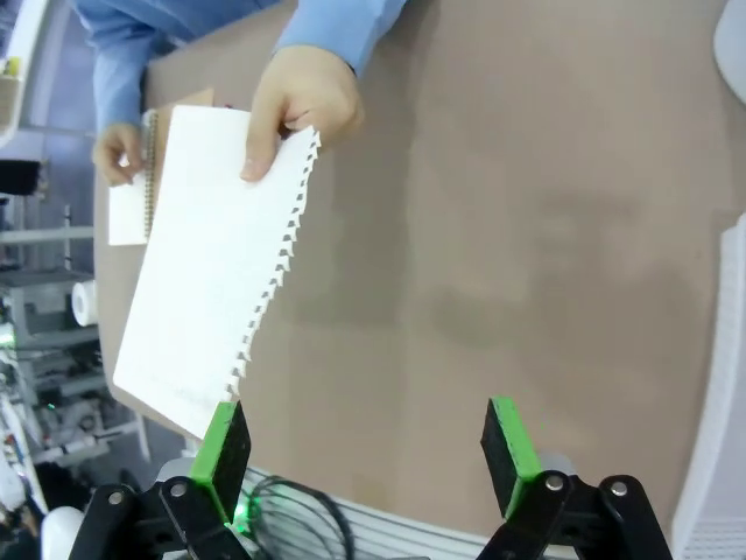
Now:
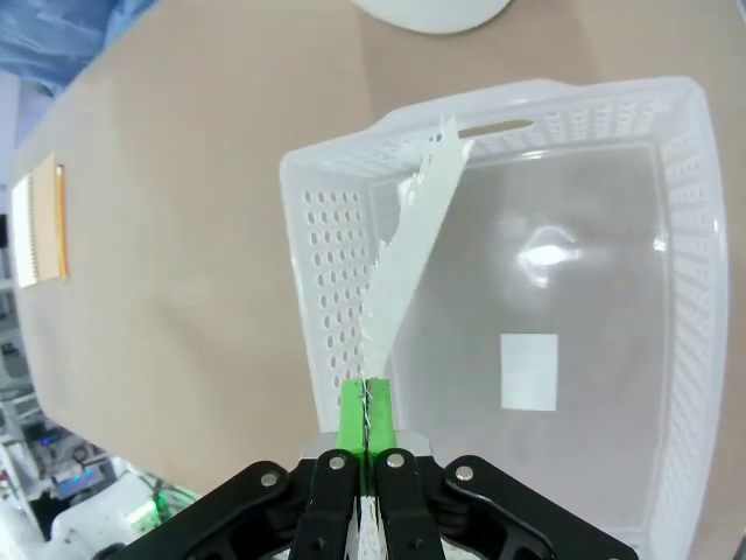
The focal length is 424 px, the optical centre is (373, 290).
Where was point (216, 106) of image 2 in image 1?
[561, 101]
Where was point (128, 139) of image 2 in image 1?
[393, 97]
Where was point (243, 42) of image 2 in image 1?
[596, 47]
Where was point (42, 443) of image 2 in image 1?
[49, 407]
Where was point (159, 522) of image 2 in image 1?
[246, 525]
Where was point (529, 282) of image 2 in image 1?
out of view
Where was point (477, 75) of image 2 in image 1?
out of view
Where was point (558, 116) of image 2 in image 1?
out of view
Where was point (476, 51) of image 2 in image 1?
out of view
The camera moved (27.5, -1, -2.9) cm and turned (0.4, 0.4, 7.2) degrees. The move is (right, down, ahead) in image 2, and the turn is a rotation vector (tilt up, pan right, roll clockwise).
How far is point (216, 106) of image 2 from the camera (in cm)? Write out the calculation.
In image 1: (561, 101)
Lens distortion: too large to triangulate
Estimated depth: about 33.8 cm
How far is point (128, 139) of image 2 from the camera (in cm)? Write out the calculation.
In image 1: (393, 97)
Lens distortion: too large to triangulate
Estimated depth: about 40.9 cm
